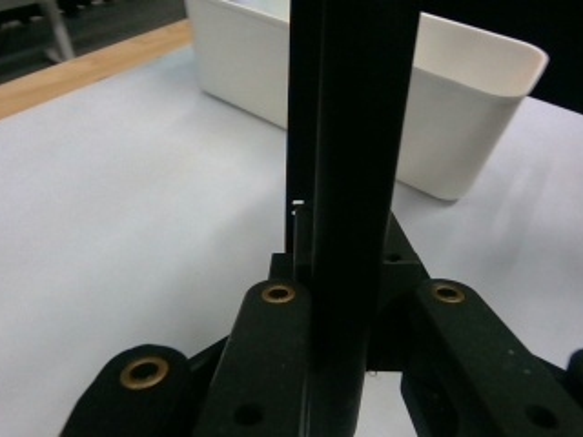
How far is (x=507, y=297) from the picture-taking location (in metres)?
0.24

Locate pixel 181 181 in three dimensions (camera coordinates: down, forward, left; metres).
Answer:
(-0.028, 0.296, 0.082)

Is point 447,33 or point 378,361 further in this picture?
point 447,33

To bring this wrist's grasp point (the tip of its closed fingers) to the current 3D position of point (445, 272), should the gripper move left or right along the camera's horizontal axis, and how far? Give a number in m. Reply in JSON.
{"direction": "right", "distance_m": 0.087}

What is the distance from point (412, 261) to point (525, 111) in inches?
15.96

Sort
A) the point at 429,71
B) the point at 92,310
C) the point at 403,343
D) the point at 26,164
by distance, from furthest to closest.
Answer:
the point at 26,164 → the point at 429,71 → the point at 92,310 → the point at 403,343

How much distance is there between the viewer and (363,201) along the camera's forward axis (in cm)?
6.4

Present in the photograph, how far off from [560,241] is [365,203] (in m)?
0.28

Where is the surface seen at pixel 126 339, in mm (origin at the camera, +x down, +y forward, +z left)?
(63, 209, 86)

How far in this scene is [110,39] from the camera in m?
1.88

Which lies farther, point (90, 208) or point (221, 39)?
point (221, 39)

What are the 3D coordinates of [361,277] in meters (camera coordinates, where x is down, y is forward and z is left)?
(0.011, 0.071, -0.013)

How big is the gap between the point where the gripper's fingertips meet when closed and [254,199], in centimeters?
18.1

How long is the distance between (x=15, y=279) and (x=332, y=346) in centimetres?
22.6

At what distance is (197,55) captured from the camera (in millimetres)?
352

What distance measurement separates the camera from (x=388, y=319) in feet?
0.26

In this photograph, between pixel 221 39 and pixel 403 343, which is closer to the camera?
pixel 403 343

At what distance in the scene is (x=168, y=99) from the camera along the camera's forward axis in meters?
0.37

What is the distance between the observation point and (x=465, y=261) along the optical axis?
0.26 meters

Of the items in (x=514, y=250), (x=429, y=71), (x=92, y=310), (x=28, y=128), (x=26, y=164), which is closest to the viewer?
(x=92, y=310)

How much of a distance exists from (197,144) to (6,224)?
5.62 inches

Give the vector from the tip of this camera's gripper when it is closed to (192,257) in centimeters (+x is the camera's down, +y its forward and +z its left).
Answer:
(1.7, 13.5, 7.4)

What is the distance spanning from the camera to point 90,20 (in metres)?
1.99

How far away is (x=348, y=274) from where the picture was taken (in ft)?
0.23

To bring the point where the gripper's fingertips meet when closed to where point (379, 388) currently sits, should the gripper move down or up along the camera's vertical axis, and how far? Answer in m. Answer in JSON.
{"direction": "down", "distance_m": 0.079}

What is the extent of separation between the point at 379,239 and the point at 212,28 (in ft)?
1.01

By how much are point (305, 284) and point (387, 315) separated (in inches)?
0.70
